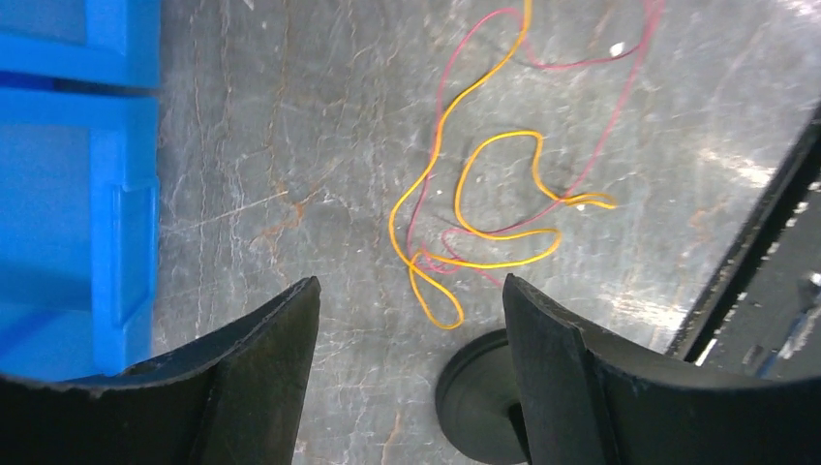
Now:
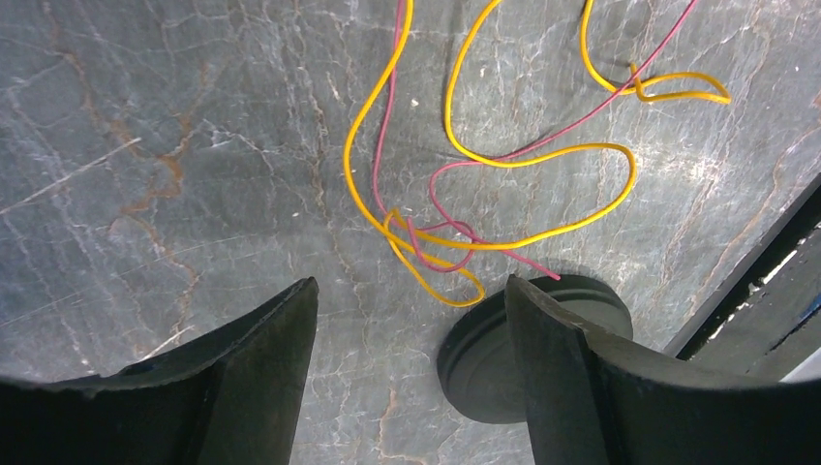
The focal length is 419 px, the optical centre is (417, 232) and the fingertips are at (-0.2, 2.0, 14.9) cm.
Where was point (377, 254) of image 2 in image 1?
[404, 288]
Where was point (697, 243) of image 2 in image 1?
[633, 318]
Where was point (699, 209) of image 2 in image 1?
[629, 290]
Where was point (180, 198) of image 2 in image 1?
[296, 229]
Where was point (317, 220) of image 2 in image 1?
[371, 256]
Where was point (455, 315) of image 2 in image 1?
[452, 349]
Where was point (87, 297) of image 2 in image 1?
[220, 287]
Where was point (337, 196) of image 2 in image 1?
[386, 242]
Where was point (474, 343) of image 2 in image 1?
[464, 369]
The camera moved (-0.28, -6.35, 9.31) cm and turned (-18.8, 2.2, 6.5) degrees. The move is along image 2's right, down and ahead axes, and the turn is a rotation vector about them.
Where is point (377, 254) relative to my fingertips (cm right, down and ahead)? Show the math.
Same point in image 1: (404, 288)
Lens distortion: small
With the camera's turn undone = (404, 288) rotated by (18.8, -2.2, -6.5) degrees = (386, 151)
Parallax in y = 151 - 254 = -103 px
Pixels from centre = 151 - 232 = -81 px
Depth = (focal length × move down - pixels from centre × move ahead) / parallax = (419 × (-6.35) - (-81) × 9.31) / (-103) = (-2660.65 - (-754.11)) / (-103) = -1906.54 / (-103) = 18.5 cm
Right of the camera = (x - centre x) × depth / focal length = (377 - 417) × 18.5 / 419 = -1.8 cm
Down from the camera = (y - centre y) × depth / focal length = (254 - 232) × 18.5 / 419 = 1.0 cm
From the fingertips = (right, down, depth) - fingertips = (-1.8, 1.0, 18.5) - (-0.2, 2.0, 14.9) = (-1.6, -1.0, 3.6) cm
Would the fingertips close on that exact spot? no
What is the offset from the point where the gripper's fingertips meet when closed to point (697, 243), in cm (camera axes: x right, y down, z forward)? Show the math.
Same point in image 1: (633, 318)
Lens distortion: small
With the camera's turn undone = (633, 318) rotated by (18.8, -2.2, -6.5) degrees = (613, 155)
Parallax in y = 155 - 243 = -88 px
Pixels from centre = 155 - 232 = -77 px
Depth = (focal length × move down - pixels from centre × move ahead) / parallax = (419 × (-6.35) - (-77) × 9.31) / (-88) = (-2660.65 - (-716.87)) / (-88) = -1943.78 / (-88) = 22.1 cm
Right of the camera ≈ 15.0 cm
Down from the camera ≈ 0.6 cm
From the fingertips = (right, down, depth) - fingertips = (15.0, 0.6, 22.1) - (-0.2, 2.0, 14.9) = (15.2, -1.4, 7.2) cm
Would the fingertips close on that exact spot? no
